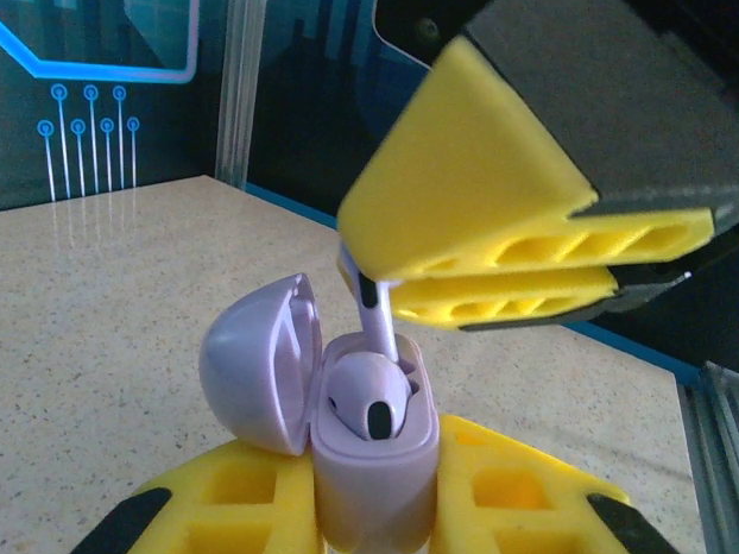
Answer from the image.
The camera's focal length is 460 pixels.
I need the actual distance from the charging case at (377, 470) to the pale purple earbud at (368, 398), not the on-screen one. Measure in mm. About 10 mm.
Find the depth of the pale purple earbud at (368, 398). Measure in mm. Somewhere near 68 mm.
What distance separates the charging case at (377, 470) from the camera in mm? Roughly 64 mm from the viewpoint.
